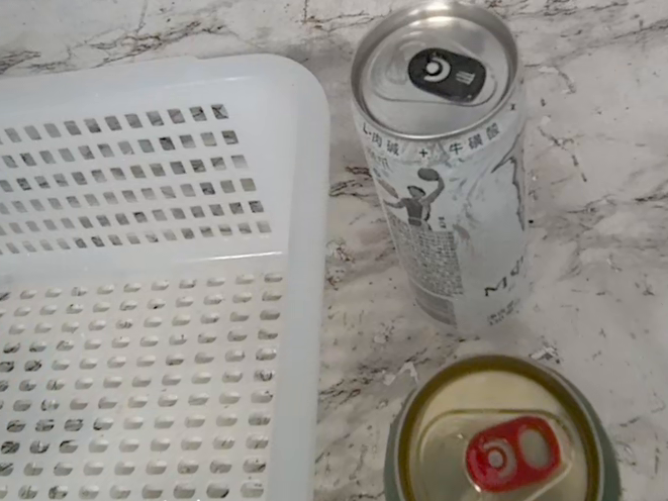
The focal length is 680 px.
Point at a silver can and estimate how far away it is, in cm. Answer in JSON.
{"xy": [438, 78], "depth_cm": 21.2}
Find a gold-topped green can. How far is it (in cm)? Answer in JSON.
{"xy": [498, 474], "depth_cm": 17.8}
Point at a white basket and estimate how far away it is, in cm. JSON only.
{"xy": [7, 330], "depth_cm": 36.5}
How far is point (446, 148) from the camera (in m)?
0.203
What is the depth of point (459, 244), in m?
0.243
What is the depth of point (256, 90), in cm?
28.9
